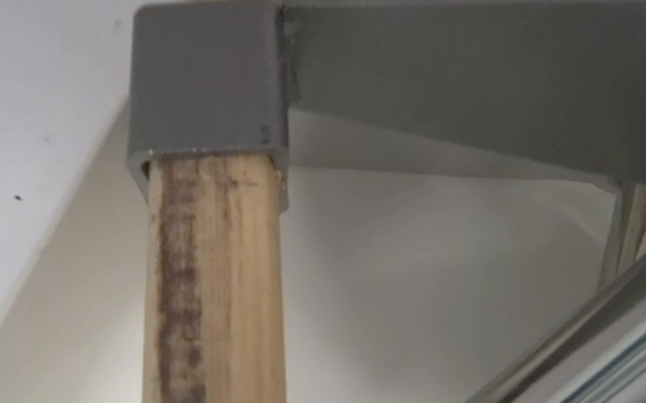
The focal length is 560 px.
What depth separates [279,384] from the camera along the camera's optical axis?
0.084 m

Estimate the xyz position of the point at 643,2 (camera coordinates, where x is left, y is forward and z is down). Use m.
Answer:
(-0.051, 0.118, -0.031)

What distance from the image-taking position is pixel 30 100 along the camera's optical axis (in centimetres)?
19.5

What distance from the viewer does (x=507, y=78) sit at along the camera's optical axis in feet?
0.424

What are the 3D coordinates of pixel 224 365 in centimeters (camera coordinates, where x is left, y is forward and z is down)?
(1.5, 8.0, 2.2)

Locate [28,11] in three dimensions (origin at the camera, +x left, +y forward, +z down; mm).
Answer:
(114, 203, -70)

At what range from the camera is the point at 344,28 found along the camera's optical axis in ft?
0.377

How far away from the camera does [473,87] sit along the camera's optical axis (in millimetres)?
130

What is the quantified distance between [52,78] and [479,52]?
5.94 inches

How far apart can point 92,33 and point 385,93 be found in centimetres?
13.1

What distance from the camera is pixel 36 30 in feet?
0.662

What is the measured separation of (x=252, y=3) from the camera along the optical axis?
10.5cm

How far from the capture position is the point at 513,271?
0.209 m

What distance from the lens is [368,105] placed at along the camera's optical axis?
0.132 m

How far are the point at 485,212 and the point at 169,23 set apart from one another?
139mm
